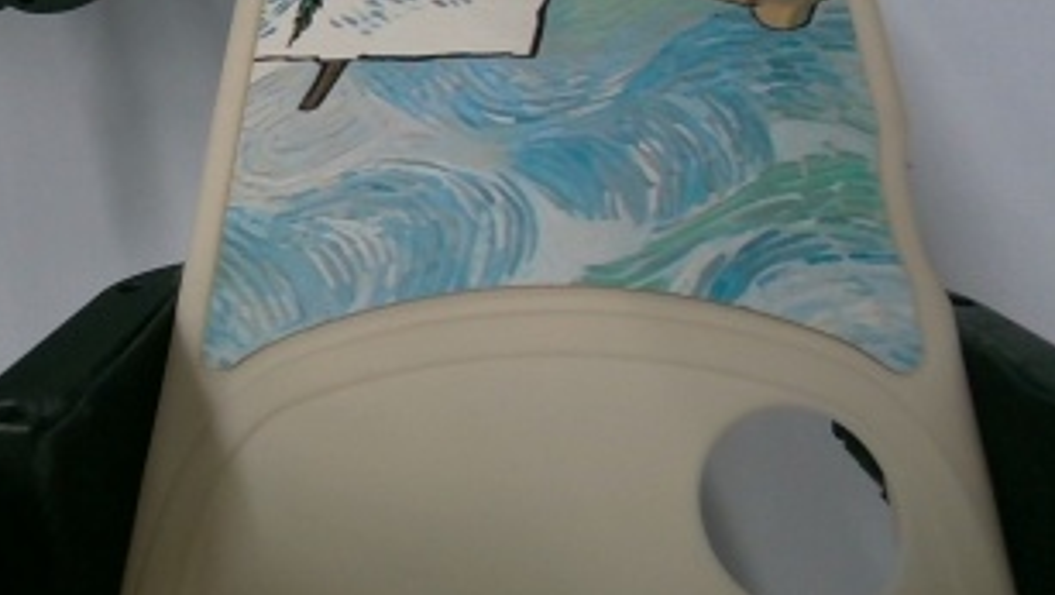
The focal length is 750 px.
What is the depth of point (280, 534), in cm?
6.3
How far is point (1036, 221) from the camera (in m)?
0.152
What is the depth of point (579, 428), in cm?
6.4
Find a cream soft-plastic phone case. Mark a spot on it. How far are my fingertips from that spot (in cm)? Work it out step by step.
Where the fingertips would meet: pixel (511, 287), depth ≈ 11.2 cm
Cream soft-plastic phone case: pixel (558, 256), depth ≈ 6.9 cm
Forward = object depth − fingertip depth = 6.9 − 11.2 = -4.3 cm
Right of the fingertips ≈ 0.1 cm
Down from the fingertips ≈ -0.5 cm
Straight-line distance = √(forward² + right² + down²) = √((-4.3)² + 0.1² + (-0.5)²) = 4.3 cm
